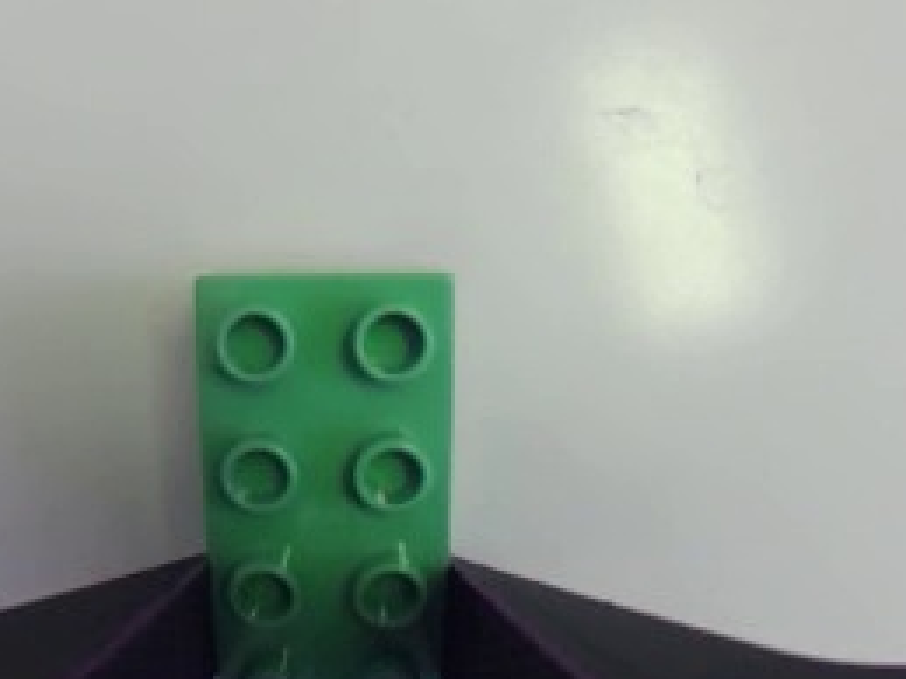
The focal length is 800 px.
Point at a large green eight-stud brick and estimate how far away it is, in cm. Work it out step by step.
Location: (327, 491)
Opposite edges: (204, 500), (449, 500)
Span in pixels = 449 - 204 = 245 px
Real span ≈ 3.3 cm
Distance = focal length · real span / span in pixels = 800 · 3.3 / 245 = 10.8 cm
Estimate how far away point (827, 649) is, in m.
0.12
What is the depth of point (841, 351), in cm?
11.7
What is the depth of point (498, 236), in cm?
12.0
